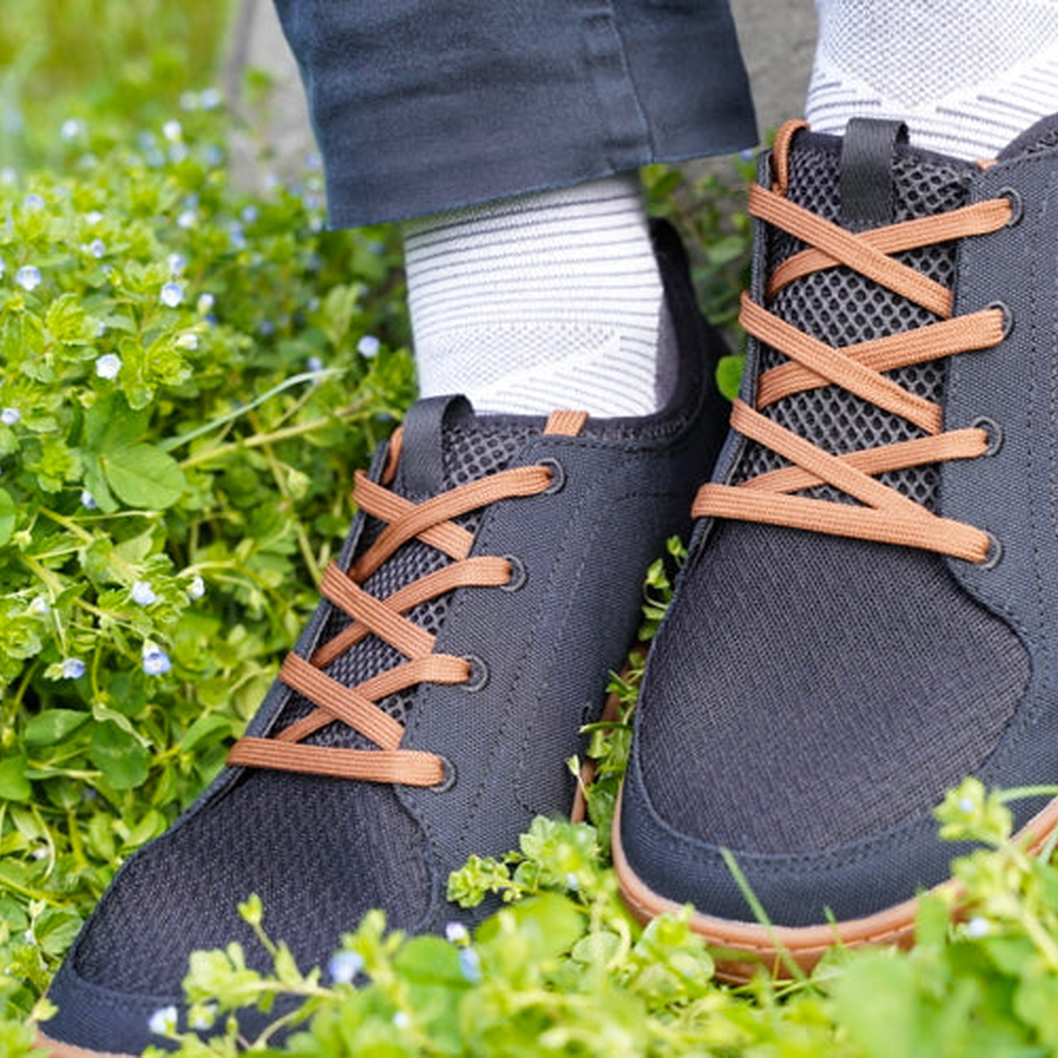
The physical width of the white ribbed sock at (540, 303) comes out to 7 centimeters.
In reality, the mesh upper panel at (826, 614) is 8 centimeters wide.
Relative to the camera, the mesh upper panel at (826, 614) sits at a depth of 48 centimeters.
